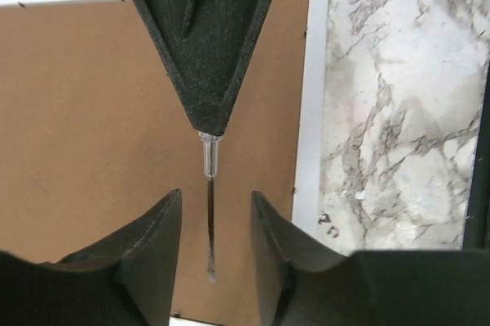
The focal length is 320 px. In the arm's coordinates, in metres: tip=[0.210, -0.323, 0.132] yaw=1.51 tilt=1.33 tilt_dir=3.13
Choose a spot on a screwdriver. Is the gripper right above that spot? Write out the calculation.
Screwdriver: pixel (210, 141)
Where the gripper would land: (247, 240)
Error right in the picture ≈ 0.006 m (measured parallel to the ground, though from here the point appears left of the landing spot)
Error up in the picture ≈ 0.012 m
Picture right, in the arm's axes = (cos(yaw), sin(yaw)) = (cos(1.51), sin(1.51)) = (0.061, 0.998)
Picture up, in the arm's axes = (-sin(yaw), cos(yaw)) = (-0.998, 0.061)
Move = error right * picture right + error up * picture up = 0.006 * (0.061, 0.998) + 0.012 * (-0.998, 0.061) = (-0.012, 0.007) m
Goal = tip + move = (0.210, -0.323) + (-0.012, 0.007) = (0.198, -0.316) m
Length of the move = sqrt((-0.012)^2 + 0.007^2) = 0.014 m
Lined up (within 0.02 m)? 0.014 < 0.02, so yes
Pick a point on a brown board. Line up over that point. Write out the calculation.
Brown board: pixel (81, 137)
Where the gripper would land: (247, 240)
Error right in the picture ≈ -0.155 m
Error up in the picture ≈ 0.102 m
Picture right, in the arm's axes = (cos(yaw), sin(yaw)) = (cos(1.51), sin(1.51)) = (0.061, 0.998)
Picture up, in the arm's axes = (-sin(yaw), cos(yaw)) = (-0.998, 0.061)
Move = error right * picture right + error up * picture up = -0.155 * (0.061, 0.998) + 0.102 * (-0.998, 0.061) = (-0.111, -0.148) m
Goal = tip + move = (0.210, -0.323) + (-0.111, -0.148) = (0.099, -0.471) m
Length of the move = sqrt((-0.111)^2 + (-0.148)^2) = 0.185 m
Already lined up (within 0.02 m)? 0.185 >= 0.02, so no
